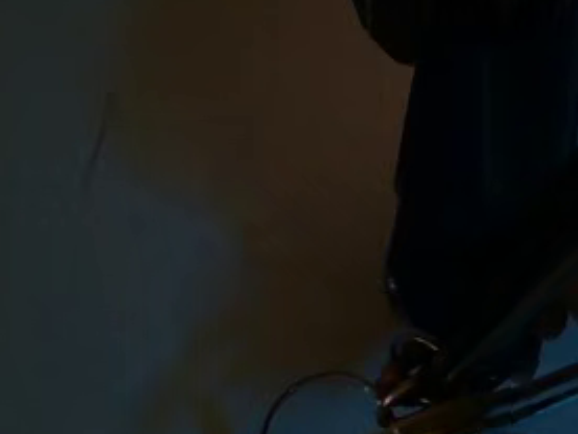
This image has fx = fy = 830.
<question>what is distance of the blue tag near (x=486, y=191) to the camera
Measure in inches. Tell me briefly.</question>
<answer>The range from the camera to the blue tag near (x=486, y=191) is 3.5 in.</answer>
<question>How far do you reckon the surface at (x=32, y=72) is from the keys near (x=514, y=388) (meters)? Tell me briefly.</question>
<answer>Going straight from the surface at (x=32, y=72) to the keys near (x=514, y=388) covers 0.087 m.</answer>
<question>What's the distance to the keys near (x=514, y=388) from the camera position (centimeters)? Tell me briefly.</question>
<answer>In this image, the depth of the keys near (x=514, y=388) is roughly 11.7 cm.</answer>
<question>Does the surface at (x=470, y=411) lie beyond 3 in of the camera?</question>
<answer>Yes.</answer>
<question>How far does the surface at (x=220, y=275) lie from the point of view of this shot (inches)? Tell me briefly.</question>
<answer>Looking through the camera, the surface at (x=220, y=275) is about 5.4 in away.</answer>
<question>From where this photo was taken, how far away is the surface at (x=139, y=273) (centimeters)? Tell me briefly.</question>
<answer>Relative to the camera, the surface at (x=139, y=273) sits at a depth of 13.4 cm.</answer>
